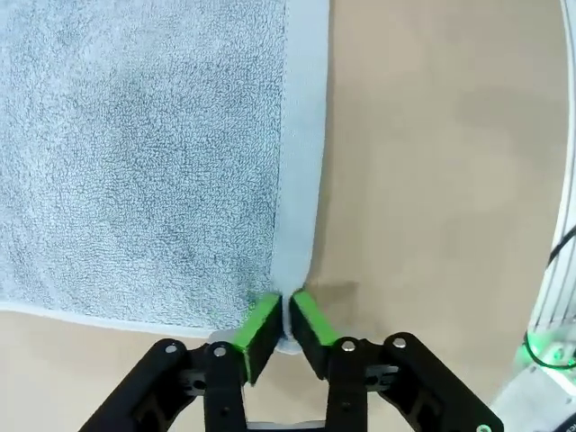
**Is distance camera to the spot at (371, 283) smaller than 400 mm? Answer yes or no.**
yes

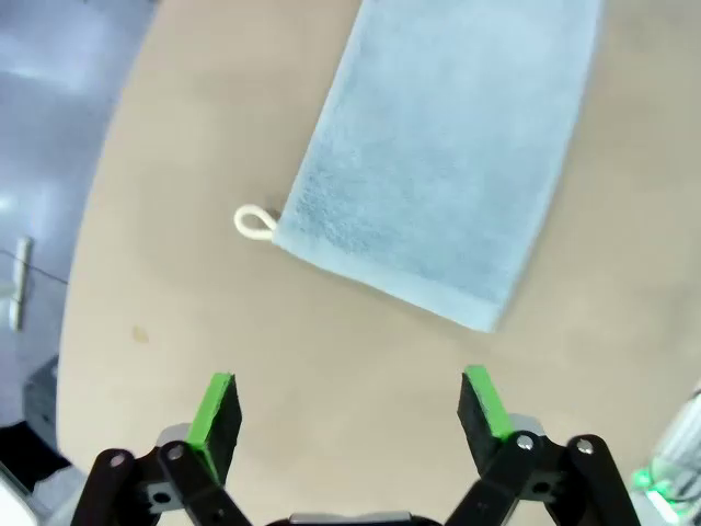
**Is distance camera to the spot at (23, 195) smaller than 1000 mm? Answer yes or no.**
no

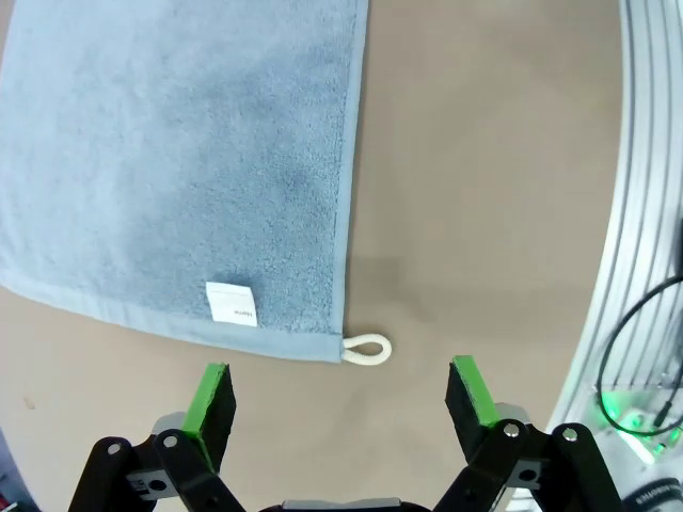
**Is distance camera to the spot at (222, 122) smaller than 90 mm? Answer yes or no.**
no

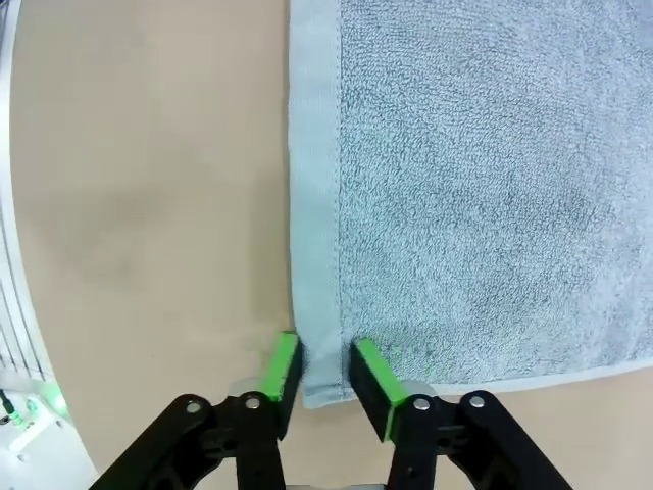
**Is distance camera to the spot at (102, 332) smaller than 300 mm? Answer yes or no.**
yes

